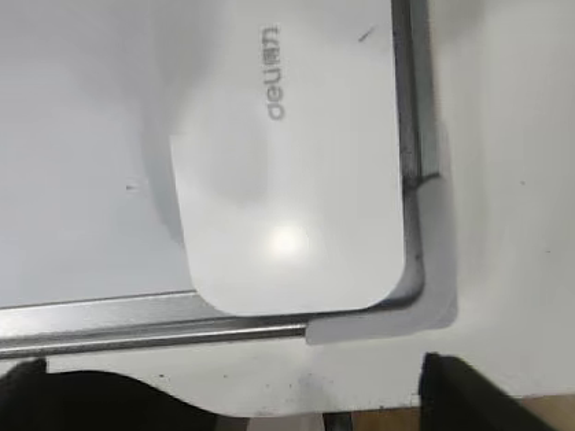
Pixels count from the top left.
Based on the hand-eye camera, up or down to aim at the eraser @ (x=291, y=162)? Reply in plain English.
In the picture, up.
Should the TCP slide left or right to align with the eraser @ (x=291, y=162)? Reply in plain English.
Right for the eraser @ (x=291, y=162).
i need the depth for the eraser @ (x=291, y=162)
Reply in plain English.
I'd estimate 18 cm.
